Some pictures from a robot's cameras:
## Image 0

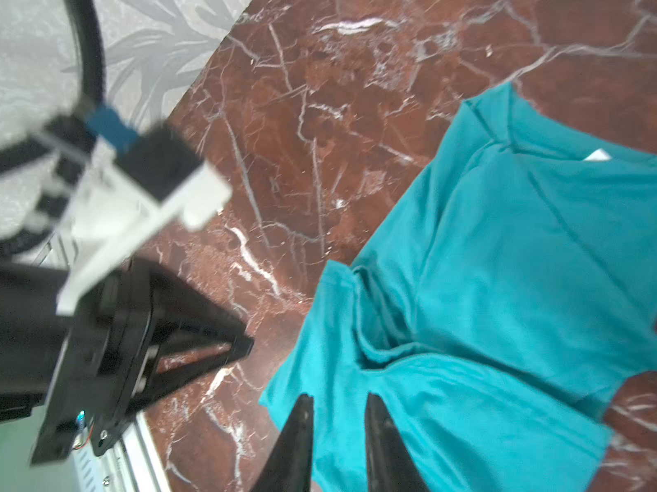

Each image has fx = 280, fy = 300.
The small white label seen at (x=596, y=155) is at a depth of 209 mm.
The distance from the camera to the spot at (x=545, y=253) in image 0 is 210 mm.
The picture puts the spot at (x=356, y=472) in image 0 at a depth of 223 mm.
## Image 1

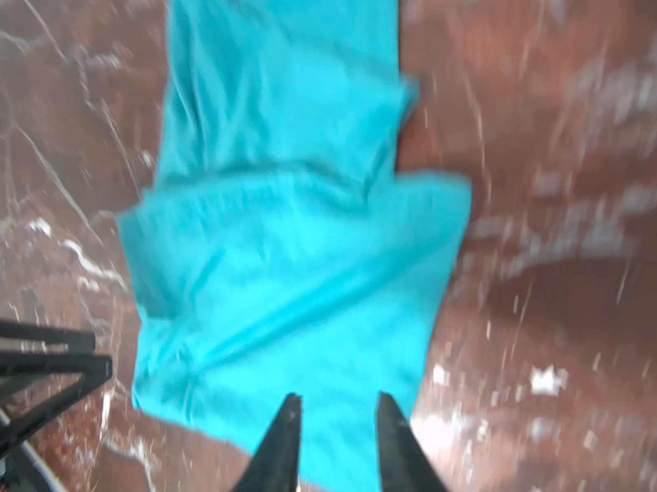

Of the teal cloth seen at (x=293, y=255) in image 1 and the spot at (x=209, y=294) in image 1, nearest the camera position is the teal cloth seen at (x=293, y=255) in image 1.
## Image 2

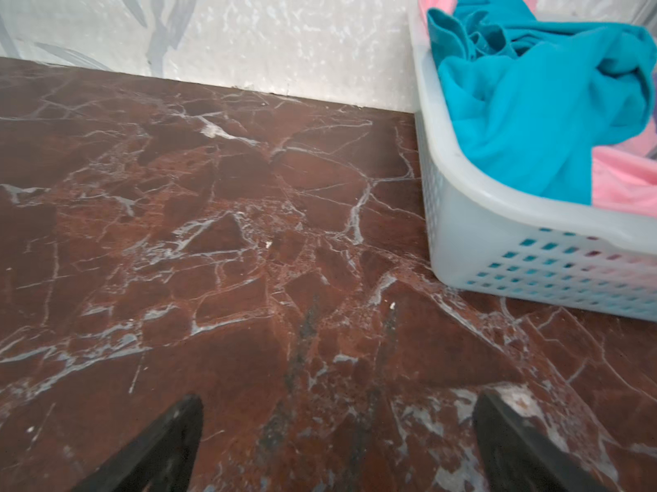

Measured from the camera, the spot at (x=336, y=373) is 162 mm away.
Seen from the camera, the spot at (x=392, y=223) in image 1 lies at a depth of 154 mm.
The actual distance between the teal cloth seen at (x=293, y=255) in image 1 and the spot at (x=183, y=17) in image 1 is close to 202 mm.
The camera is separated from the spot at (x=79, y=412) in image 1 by 296 mm.
